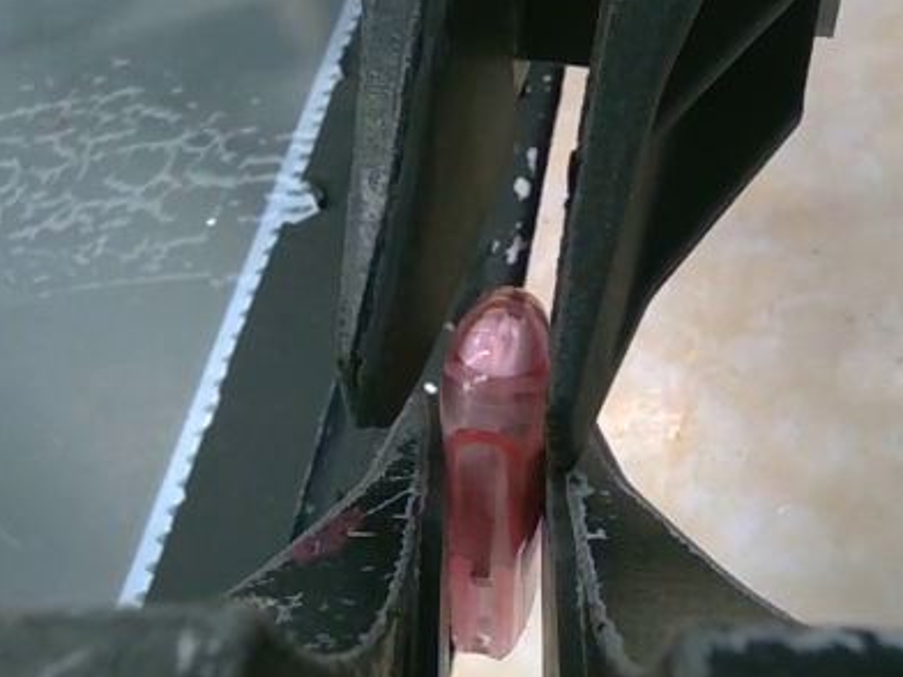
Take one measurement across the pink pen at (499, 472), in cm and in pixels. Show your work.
Physical span ≈ 1.1 cm
Edges: (448, 470), (543, 474)
Span in the image = √((543 - 448)² + (474 - 470)²) = 95 px
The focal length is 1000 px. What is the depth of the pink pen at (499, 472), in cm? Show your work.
Depth = focal length · physical span / span in the image = 1000 · 1.1 / 95 = 11.6 cm
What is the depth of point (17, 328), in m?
0.464
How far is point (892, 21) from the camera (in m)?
0.397
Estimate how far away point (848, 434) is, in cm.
30.4
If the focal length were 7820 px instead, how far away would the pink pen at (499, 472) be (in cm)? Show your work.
Depth = focal length · physical span / span in the image = 7820 · 1.1 / 95 = 90.5 cm
